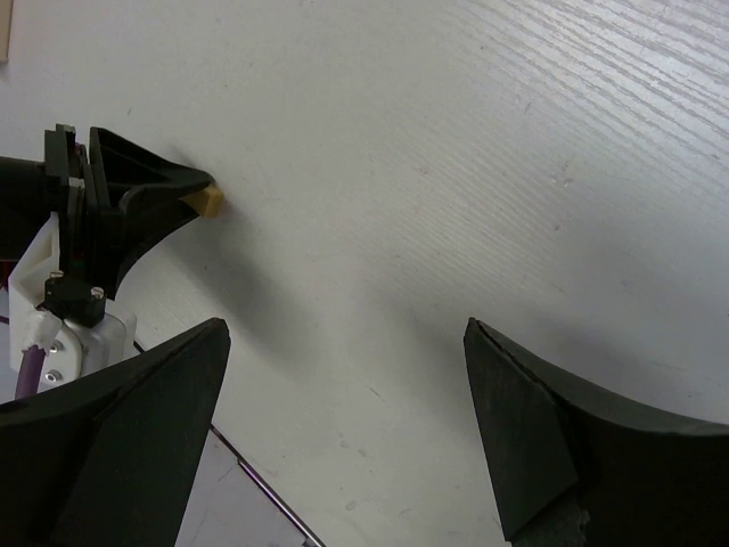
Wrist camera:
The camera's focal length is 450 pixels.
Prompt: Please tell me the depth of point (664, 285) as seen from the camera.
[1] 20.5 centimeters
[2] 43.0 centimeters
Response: [1] 20.5 centimeters

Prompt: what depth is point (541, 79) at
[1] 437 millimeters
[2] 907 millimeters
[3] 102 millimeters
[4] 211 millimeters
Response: [4] 211 millimeters

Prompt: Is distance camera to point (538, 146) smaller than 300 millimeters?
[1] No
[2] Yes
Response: [2] Yes

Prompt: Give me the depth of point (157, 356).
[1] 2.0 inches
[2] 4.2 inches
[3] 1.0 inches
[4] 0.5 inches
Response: [2] 4.2 inches

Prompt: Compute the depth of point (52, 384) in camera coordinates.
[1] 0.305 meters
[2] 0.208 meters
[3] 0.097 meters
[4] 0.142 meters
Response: [2] 0.208 meters

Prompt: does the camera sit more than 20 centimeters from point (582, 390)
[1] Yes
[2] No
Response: [2] No

